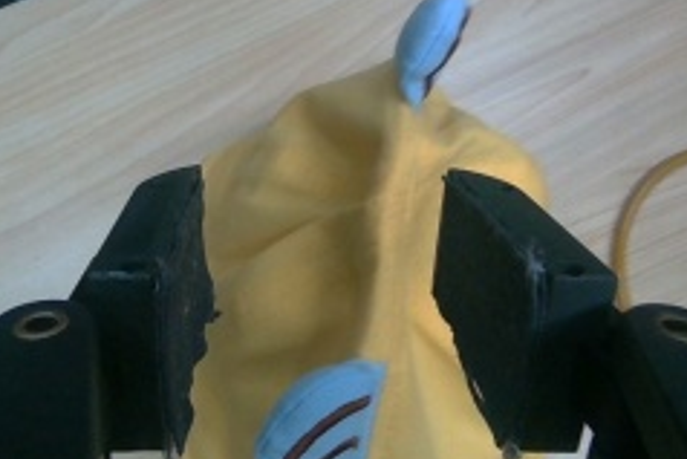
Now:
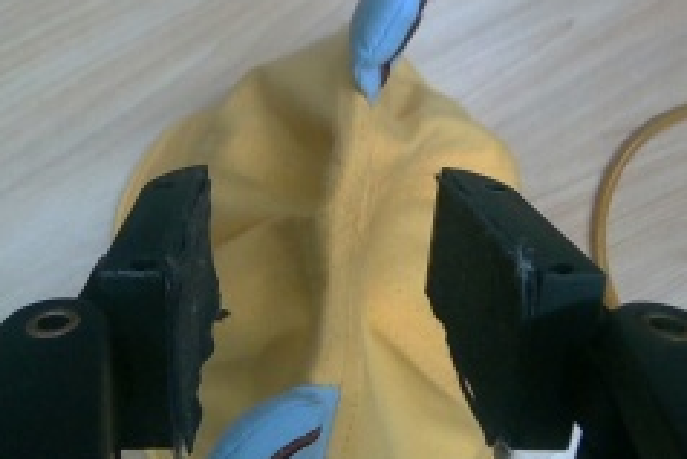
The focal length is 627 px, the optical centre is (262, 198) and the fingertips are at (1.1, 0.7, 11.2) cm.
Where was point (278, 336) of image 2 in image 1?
[325, 323]
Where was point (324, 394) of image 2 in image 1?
[373, 367]
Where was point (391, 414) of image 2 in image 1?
[429, 403]
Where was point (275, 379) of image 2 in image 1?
[323, 358]
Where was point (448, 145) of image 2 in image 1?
[483, 154]
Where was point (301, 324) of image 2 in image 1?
[348, 311]
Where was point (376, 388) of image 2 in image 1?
[417, 374]
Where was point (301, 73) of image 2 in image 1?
[346, 93]
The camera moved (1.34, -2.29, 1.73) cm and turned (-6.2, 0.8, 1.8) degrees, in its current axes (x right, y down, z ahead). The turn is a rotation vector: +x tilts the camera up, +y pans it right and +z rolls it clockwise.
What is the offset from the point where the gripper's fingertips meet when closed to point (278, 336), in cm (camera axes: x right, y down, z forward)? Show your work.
In image 1: (325, 323)
Lens distortion: small
With the camera's turn undone = (325, 323) rotated by (6.2, -0.8, -1.8) degrees = (318, 252)
Parallax in y = 252 - 336 = -84 px
Pixels from centre = 252 - 198 = 54 px
Depth = (focal length * move down - pixels from centre * move ahead) / parallax = (627 * (-2.29) - 54 * 1.73) / (-84) = (-1435.83 - 93.42) / (-84) = -1529.25 / (-84) = 18.2 cm
Right of the camera = (x - centre x) * depth / focal length = (278 - 262) * 18.2 / 627 = 0.5 cm
Down from the camera = (y - centre y) * depth / focal length = (336 - 198) * 18.2 / 627 = 4.0 cm
From the fingertips = (right, down, depth) - fingertips = (0.5, 4.0, 18.2) - (1.1, 0.7, 11.2) = (-0.6, 3.3, 7.0) cm
Is that point where the fingertips would close? no
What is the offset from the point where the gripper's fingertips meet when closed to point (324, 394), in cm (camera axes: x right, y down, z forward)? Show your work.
In image 1: (373, 367)
Lens distortion: small
With the camera's turn undone = (373, 367) rotated by (6.2, -0.8, -1.8) degrees = (366, 292)
Parallax in y = 292 - 394 = -102 px
Pixels from centre = 292 - 198 = 94 px
Depth = (focal length * move down - pixels from centre * move ahead) / parallax = (627 * (-2.29) - 94 * 1.73) / (-102) = (-1435.83 - 162.62) / (-102) = -1598.45 / (-102) = 15.7 cm
Right of the camera = (x - centre x) * depth / focal length = (324 - 262) * 15.7 / 627 = 1.6 cm
Down from the camera = (y - centre y) * depth / focal length = (394 - 198) * 15.7 / 627 = 4.9 cm
From the fingertips = (right, down, depth) - fingertips = (1.6, 4.9, 15.7) - (1.1, 0.7, 11.2) = (0.5, 4.2, 4.5) cm
Is that point where the fingertips would close? no
